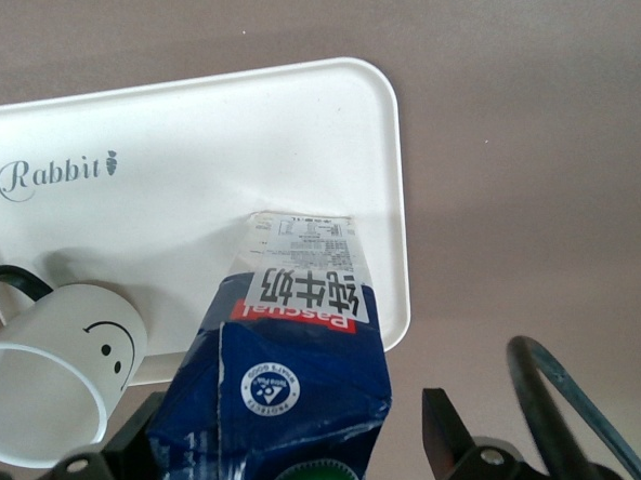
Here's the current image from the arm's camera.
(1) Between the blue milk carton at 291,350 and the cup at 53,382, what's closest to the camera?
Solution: The blue milk carton
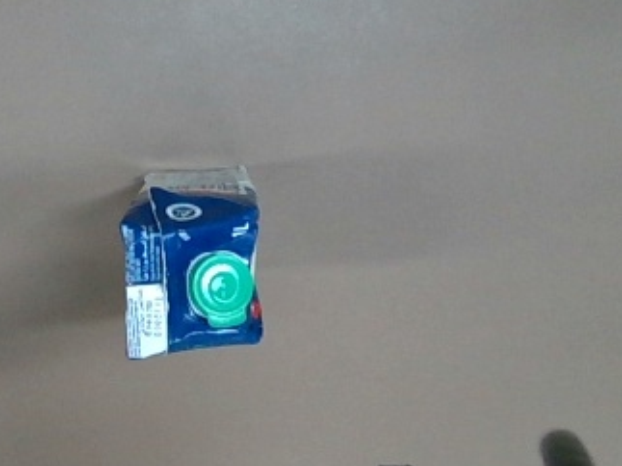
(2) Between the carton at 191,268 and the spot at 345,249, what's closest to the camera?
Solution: The carton at 191,268
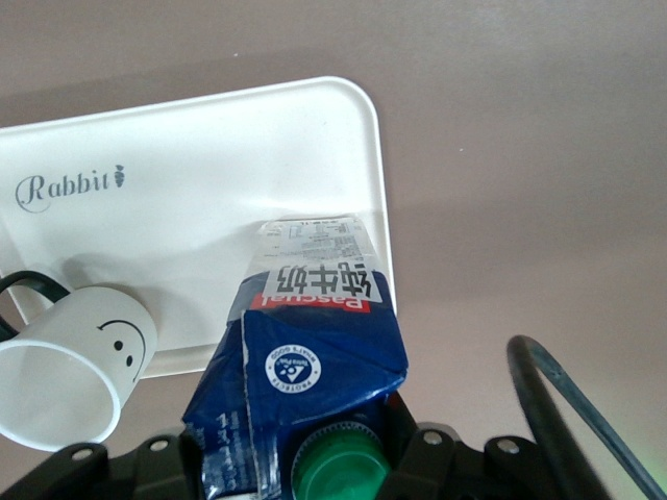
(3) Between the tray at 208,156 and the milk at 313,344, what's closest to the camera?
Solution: The milk
